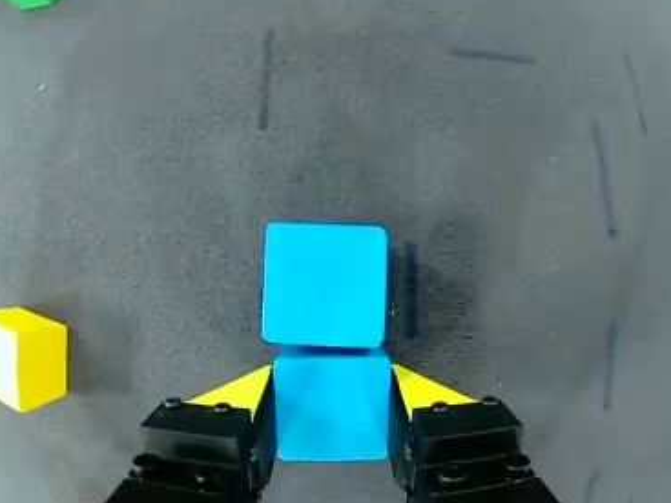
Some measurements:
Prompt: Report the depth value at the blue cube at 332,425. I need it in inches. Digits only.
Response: 3.5

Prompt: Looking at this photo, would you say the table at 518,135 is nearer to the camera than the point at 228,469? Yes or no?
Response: no

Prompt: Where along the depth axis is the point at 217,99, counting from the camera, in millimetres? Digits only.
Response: 124

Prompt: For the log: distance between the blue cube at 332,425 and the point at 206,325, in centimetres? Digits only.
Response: 5.5

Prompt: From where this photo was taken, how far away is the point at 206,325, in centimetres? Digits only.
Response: 12.1

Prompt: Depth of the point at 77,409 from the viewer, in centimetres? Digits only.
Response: 12.0

